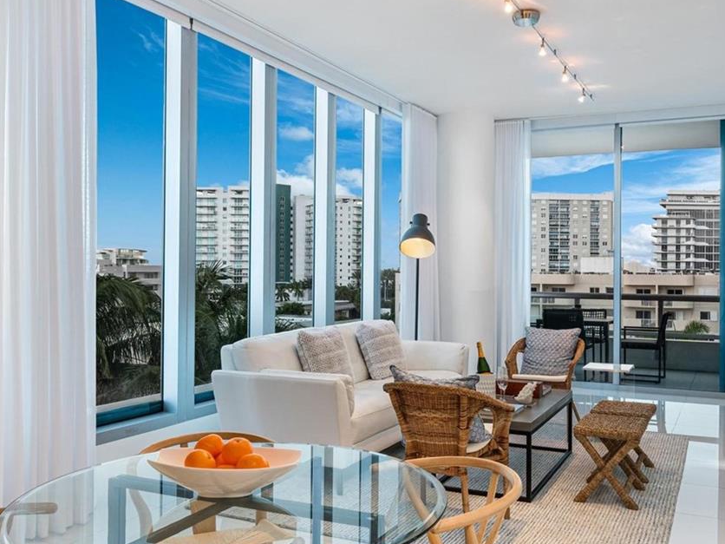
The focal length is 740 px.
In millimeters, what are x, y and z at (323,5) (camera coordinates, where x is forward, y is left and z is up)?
(4679, 235, 1674)

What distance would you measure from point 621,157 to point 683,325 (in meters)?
1.86

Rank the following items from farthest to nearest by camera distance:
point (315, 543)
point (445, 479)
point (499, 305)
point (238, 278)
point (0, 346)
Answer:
1. point (499, 305)
2. point (238, 278)
3. point (445, 479)
4. point (0, 346)
5. point (315, 543)

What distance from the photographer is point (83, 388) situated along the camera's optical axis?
3.70 metres

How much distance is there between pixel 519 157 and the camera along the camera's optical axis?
7.79 meters

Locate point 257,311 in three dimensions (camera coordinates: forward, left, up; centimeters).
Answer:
(546, 76, -29)

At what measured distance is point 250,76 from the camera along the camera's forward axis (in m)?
5.52

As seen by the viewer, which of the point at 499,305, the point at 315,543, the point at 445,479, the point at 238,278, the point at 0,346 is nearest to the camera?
the point at 315,543

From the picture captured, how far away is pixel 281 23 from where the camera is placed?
5059mm

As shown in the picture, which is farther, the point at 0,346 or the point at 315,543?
the point at 0,346

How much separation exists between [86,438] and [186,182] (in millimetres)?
1762

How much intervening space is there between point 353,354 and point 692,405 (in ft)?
11.5

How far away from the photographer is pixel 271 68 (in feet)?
18.3

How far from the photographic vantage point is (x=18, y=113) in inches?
135

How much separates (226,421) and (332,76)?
3046mm

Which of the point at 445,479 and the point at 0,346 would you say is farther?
the point at 445,479

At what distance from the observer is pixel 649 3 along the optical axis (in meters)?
4.42

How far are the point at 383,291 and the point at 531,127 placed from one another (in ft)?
8.11

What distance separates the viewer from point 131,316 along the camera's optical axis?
15.2 ft

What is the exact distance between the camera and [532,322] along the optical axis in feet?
26.2

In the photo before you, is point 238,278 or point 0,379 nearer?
point 0,379

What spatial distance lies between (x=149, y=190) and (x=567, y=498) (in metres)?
3.14

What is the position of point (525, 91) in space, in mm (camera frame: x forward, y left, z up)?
(6695, -1505, 1654)
